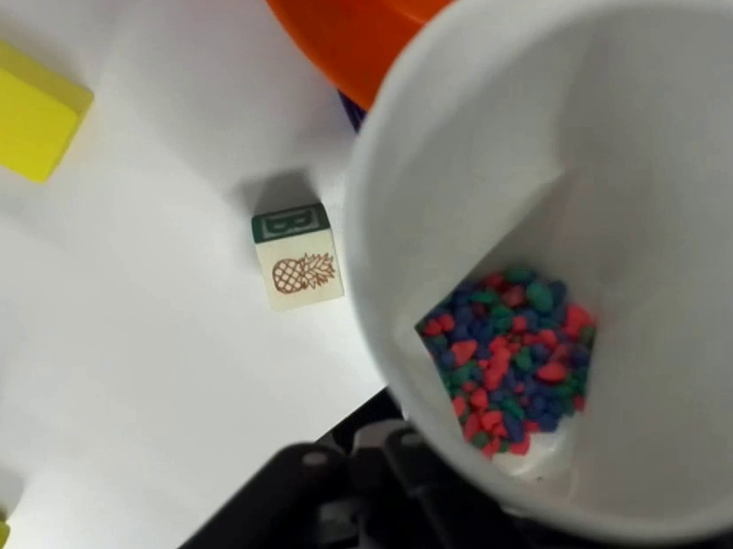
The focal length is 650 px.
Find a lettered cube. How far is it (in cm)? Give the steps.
Location: (292, 232)
Endpoints: (286, 209), (308, 304)
Apparent size = √((308 − 286)² + (304 − 209)²) = 98 px
True size ≈ 3.9 cm
Distance = focal length × true size / apparent size = 650 × 3.9 / 98 = 25.9 cm
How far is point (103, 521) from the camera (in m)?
0.32
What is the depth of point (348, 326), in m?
0.30
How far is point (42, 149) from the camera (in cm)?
20.8
